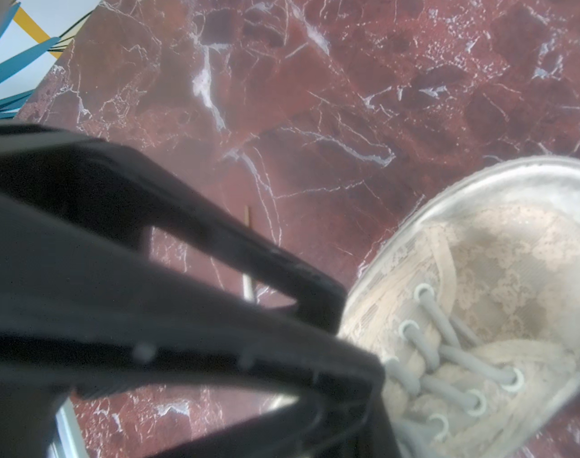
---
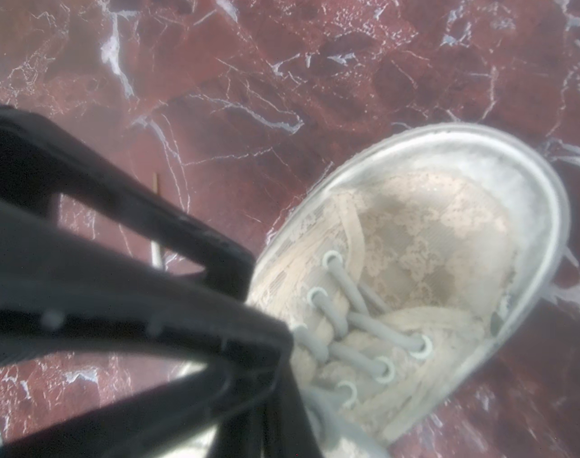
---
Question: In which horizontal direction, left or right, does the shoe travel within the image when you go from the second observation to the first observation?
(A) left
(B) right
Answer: (B)

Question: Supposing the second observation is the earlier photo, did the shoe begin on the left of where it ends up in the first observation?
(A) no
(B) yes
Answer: (B)

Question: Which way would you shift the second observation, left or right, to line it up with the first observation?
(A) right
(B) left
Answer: (A)

